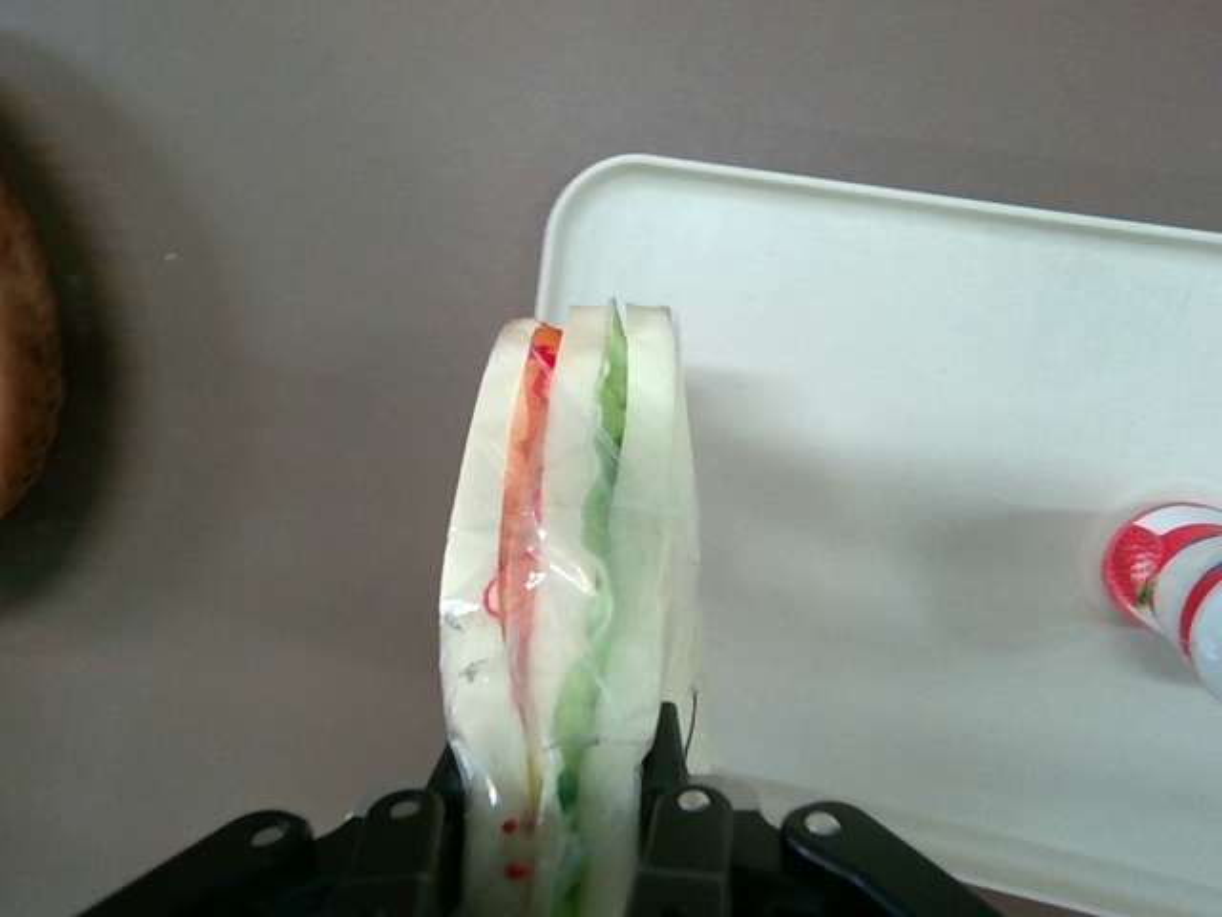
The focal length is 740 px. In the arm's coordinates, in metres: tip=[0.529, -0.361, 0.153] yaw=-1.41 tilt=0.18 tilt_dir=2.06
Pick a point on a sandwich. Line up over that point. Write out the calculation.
Sandwich: pixel (573, 574)
Going straight down, the gripper lands at: (561, 706)
Gap right in the picture ≈ 0.009 m
Gap up in the picture ≈ 0.040 m
Picture right, in the arm's axes = (cos(yaw), sin(yaw)) = (cos(-1.41), sin(-1.41)) = (0.160, -0.987)
Picture up, in the arm's axes = (-sin(yaw), cos(yaw)) = (0.987, 0.160)
Move = gap right × picture right + gap up × picture up = 0.009 × (0.160, -0.987) + 0.040 × (0.987, 0.160) = (0.041, -0.002) m
New position = tip + move = (0.529, -0.361) + (0.041, -0.002) = (0.570, -0.363) m
Distance to move = √(0.041² + (-0.002)²) = 0.041 m
Lined up before the move (within 0.02 m)? 0.041 ≥ 0.02, so no
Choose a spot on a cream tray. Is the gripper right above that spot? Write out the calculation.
Cream tray: pixel (919, 478)
Going straight down, the gripper lands at: (561, 706)
Gap right in the picture ≈ 0.107 m
Gap up in the picture ≈ 0.020 m
Picture right, in the arm's axes = (cos(yaw), sin(yaw)) = (cos(-1.41), sin(-1.41)) = (0.160, -0.987)
Picture up, in the arm's axes = (-sin(yaw), cos(yaw)) = (0.987, 0.160)
Move = gap right × picture right + gap up × picture up = 0.107 × (0.160, -0.987) + 0.020 × (0.987, 0.160) = (0.037, -0.102) m
New position = tip + move = (0.529, -0.361) + (0.037, -0.102) = (0.566, -0.463) m
Distance to move = √(0.037² + (-0.102)²) = 0.109 m
Lined up (within 0.02 m)? 0.109 ≥ 0.02, so no
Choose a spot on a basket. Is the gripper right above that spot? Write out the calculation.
Basket: pixel (18, 365)
Going straight down, the gripper lands at: (561, 706)
Gap right in the picture ≈ -0.241 m
Gap up in the picture ≈ 0.065 m
Picture right, in the arm's axes = (cos(yaw), sin(yaw)) = (cos(-1.41), sin(-1.41)) = (0.160, -0.987)
Picture up, in the arm's axes = (-sin(yaw), cos(yaw)) = (0.987, 0.160)
Move = gap right × picture right + gap up × picture up = -0.241 × (0.160, -0.987) + 0.065 × (0.987, 0.160) = (0.026, 0.248) m
New position = tip + move = (0.529, -0.361) + (0.026, 0.248) = (0.555, -0.113) m
Distance to move = √(0.026² + 0.248²) = 0.249 m
Lined up (within 0.02 m)? 0.249 ≥ 0.02, so no
